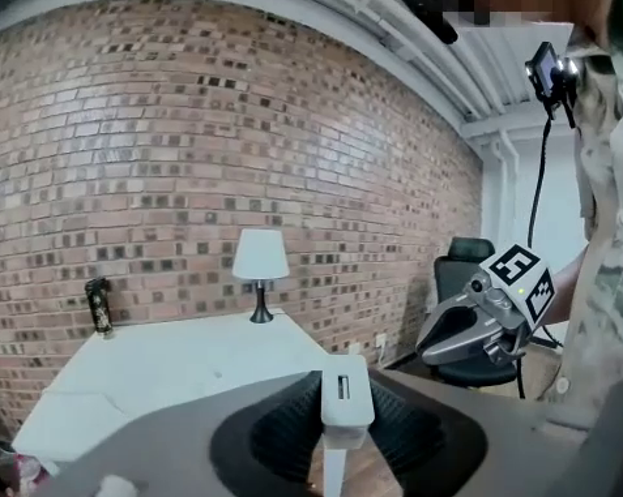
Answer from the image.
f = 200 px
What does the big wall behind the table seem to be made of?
Brick

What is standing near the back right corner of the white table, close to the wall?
It is a table lamp with a white shade and a dark base.

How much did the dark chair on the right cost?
Can't tell from the photo

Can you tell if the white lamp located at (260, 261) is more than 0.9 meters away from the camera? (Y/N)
N.

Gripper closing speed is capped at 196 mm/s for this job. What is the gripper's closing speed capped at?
196 mm/s

